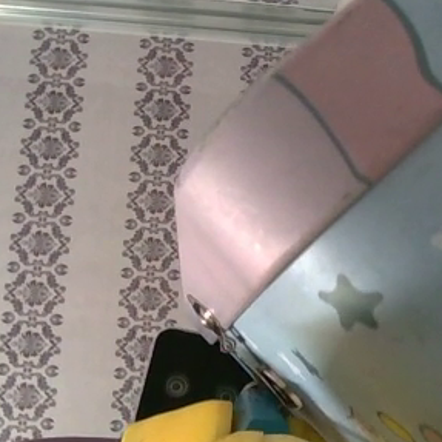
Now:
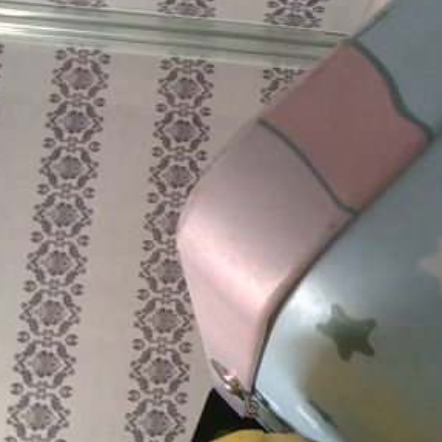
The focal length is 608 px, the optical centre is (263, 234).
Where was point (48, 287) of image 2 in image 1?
[31, 267]
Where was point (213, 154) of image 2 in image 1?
[194, 132]
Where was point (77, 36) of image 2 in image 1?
[55, 15]
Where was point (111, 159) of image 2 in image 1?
[92, 139]
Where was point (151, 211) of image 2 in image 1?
[133, 190]
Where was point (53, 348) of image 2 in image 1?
[38, 328]
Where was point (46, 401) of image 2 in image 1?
[33, 380]
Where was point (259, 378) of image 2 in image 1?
moved
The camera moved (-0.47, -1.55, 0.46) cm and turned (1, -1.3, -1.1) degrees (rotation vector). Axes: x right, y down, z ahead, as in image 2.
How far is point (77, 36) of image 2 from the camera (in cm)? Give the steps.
Same point in image 1: (55, 15)
Lens distortion: small
Corrected for the turn = (55, 15) rotated by (-1, 1.3, 1.1) degrees = (76, 25)
Disparity in y = 25 - 36 = -11 px
Pixels from centre = 25 - 234 = -209 px
Depth = (focal length * move down - pixels from centre * move ahead) / disparity = (608 * (-1.55) - (-209) * 0.46) / (-11) = (-942.4 - (-96.14)) / (-11) = -846.26 / (-11) = 76.9 cm
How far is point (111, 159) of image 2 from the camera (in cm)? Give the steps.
Same point in image 1: (92, 139)
Lens distortion: small
Corrected for the turn = (92, 139) rotated by (-1, 1.3, 1.1) degrees = (109, 147)
Disparity in y = 147 - 159 = -12 px
Pixels from centre = 147 - 234 = -87 px
Depth = (focal length * move down - pixels from centre * move ahead) / disparity = (608 * (-1.55) - (-87) * 0.46) / (-12) = (-942.4 - (-40.02)) / (-12) = -902.38 / (-12) = 75.2 cm
